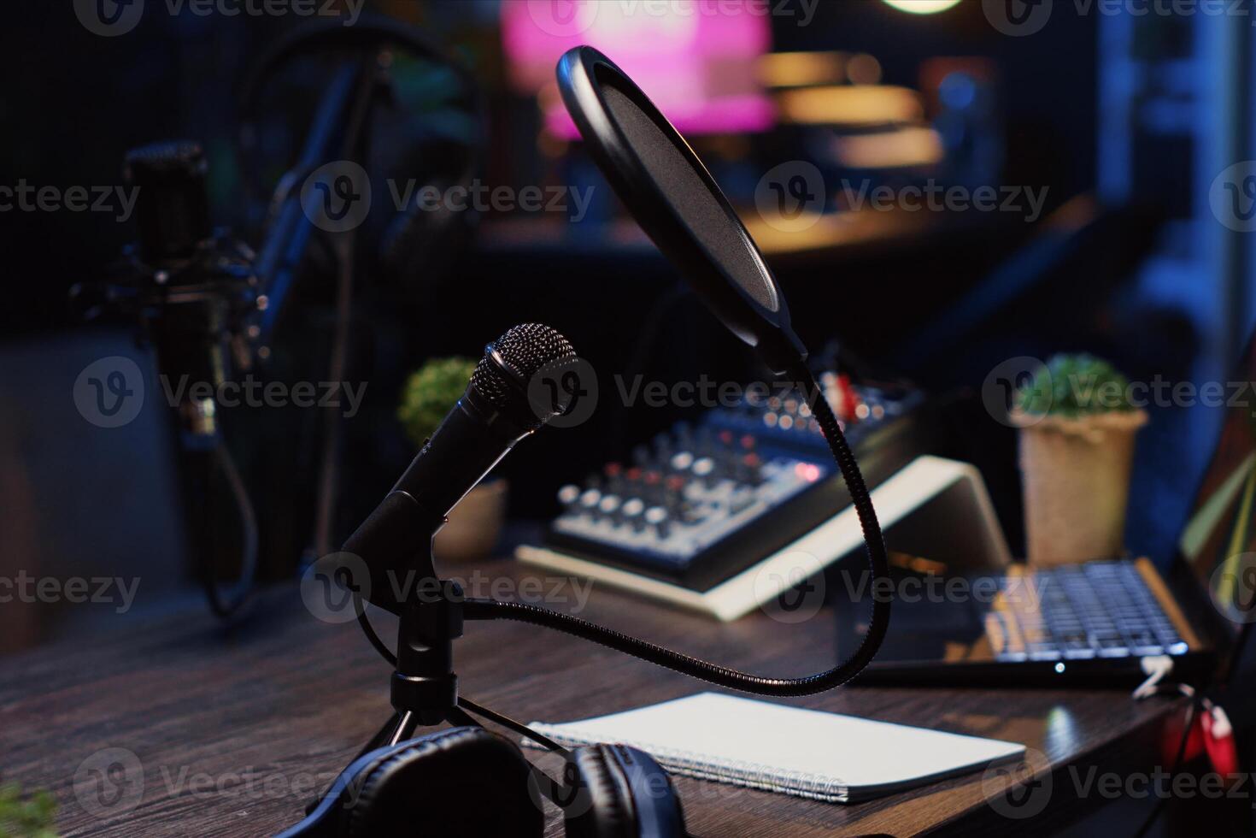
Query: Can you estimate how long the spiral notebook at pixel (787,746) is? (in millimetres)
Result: It's 237 mm long.
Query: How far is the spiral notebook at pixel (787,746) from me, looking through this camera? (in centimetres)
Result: About 102.2 cm from the camera.
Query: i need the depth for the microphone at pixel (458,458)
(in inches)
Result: It's 36.6 in away.
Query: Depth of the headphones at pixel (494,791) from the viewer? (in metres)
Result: Somewhere near 0.881 m.
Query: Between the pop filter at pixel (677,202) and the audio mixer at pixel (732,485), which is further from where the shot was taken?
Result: The audio mixer is more distant.
